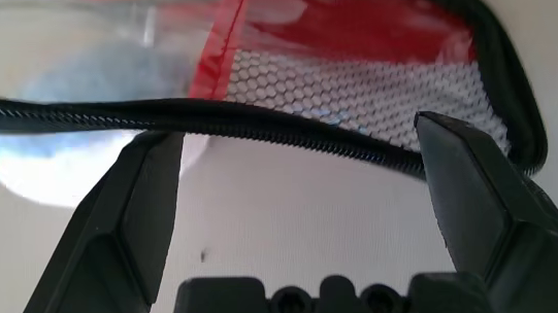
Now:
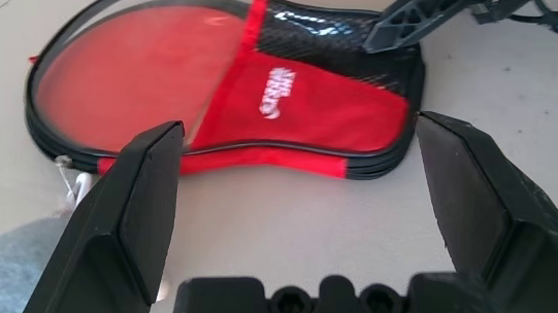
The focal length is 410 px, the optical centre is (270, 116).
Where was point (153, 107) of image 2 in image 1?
out of view
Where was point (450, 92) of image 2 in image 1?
out of view
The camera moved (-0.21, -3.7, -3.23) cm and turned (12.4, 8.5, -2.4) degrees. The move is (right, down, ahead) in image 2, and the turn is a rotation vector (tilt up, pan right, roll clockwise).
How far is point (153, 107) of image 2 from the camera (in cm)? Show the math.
In image 1: out of view, so can't triangulate
Depth ≈ 28.1 cm
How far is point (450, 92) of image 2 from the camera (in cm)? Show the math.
In image 1: out of view, so can't triangulate
Depth ≈ 28.7 cm
